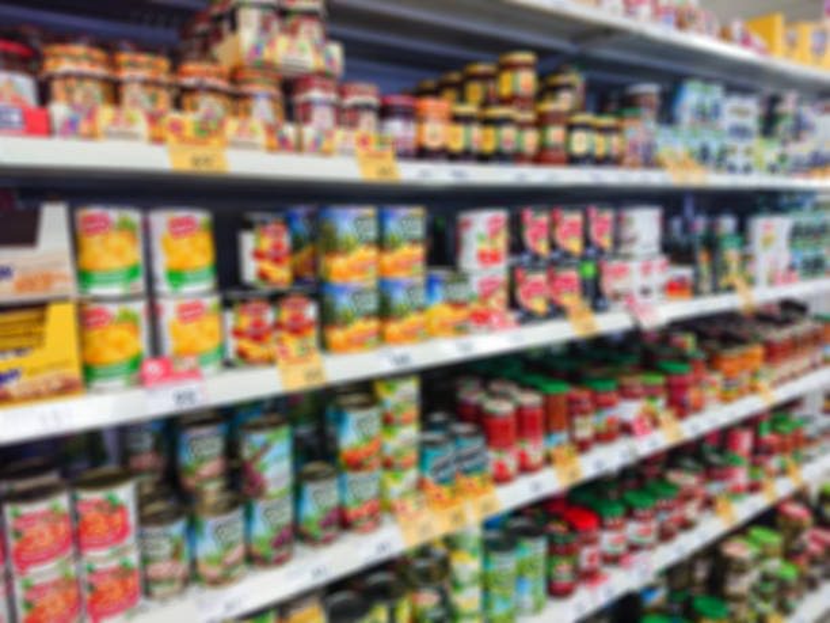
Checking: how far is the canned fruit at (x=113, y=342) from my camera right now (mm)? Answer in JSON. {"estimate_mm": 945}
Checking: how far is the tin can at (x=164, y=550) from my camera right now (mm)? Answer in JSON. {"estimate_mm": 1003}
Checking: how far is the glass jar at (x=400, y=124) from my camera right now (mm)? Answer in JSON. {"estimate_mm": 1183}
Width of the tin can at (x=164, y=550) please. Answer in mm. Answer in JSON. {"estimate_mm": 63}
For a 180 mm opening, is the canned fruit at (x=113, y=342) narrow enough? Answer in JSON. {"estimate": true}
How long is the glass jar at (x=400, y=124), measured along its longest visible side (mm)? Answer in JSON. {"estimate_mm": 100}
